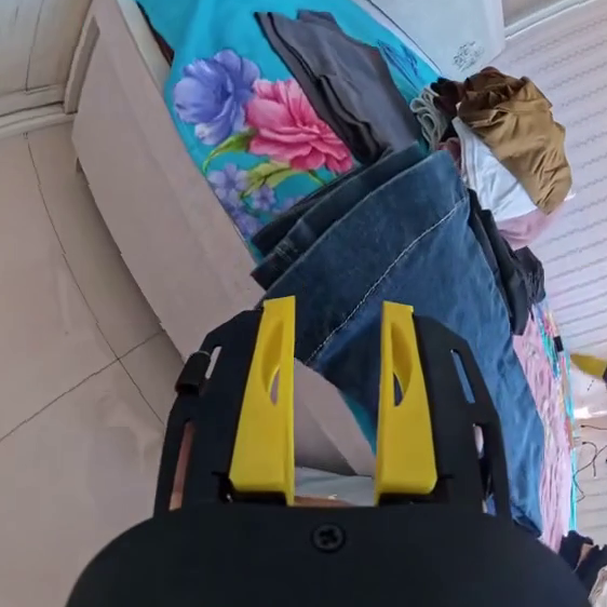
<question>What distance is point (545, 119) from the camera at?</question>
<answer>The camera is 16.9 inches from point (545, 119).</answer>
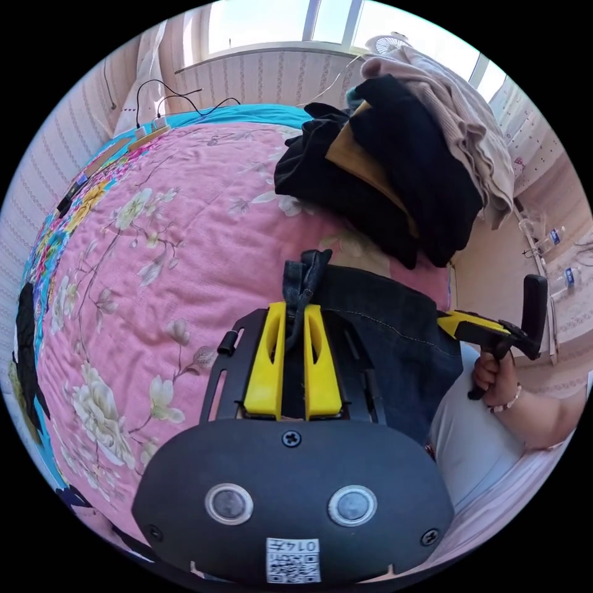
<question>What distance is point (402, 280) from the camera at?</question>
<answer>The camera is 8.8 inches from point (402, 280).</answer>
